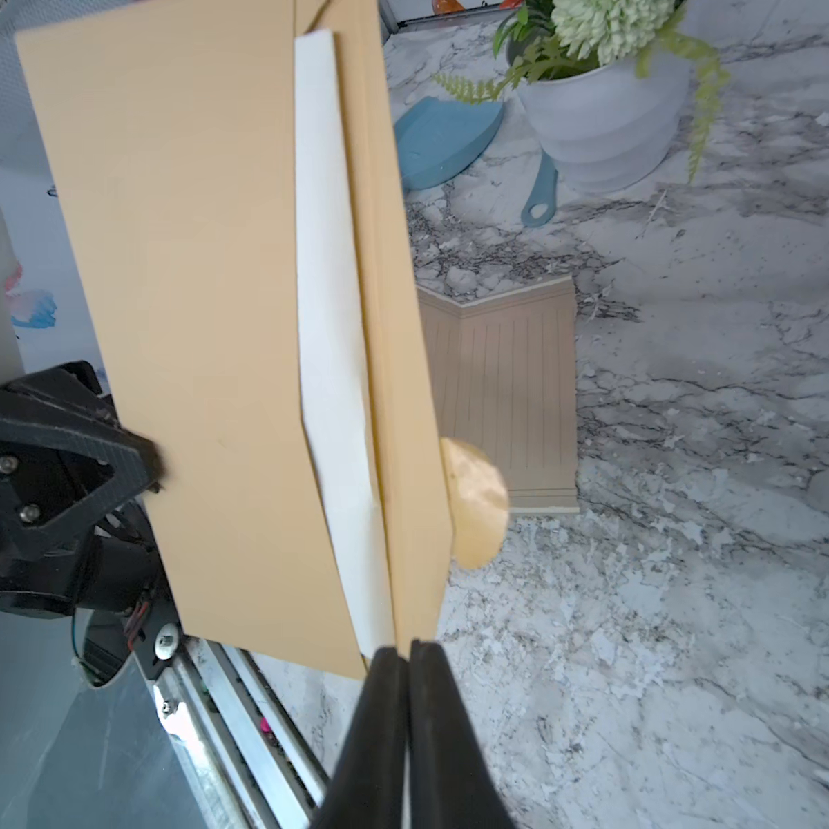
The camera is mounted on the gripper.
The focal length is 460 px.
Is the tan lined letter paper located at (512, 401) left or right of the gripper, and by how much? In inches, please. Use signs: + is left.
-3.5
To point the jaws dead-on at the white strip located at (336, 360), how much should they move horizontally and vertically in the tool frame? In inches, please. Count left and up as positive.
(+0.7, +1.8)
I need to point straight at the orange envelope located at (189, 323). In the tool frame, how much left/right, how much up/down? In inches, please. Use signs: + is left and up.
(+2.5, +1.9)
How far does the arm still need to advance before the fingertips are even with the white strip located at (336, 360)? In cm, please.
5.1
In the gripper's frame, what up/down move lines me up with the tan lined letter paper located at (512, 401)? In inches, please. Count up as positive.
-2.7
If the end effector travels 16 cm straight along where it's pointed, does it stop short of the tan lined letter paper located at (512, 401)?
yes
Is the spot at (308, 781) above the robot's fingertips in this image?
no
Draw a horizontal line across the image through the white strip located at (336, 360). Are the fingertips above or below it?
below
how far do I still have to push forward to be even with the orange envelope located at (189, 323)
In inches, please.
3.0
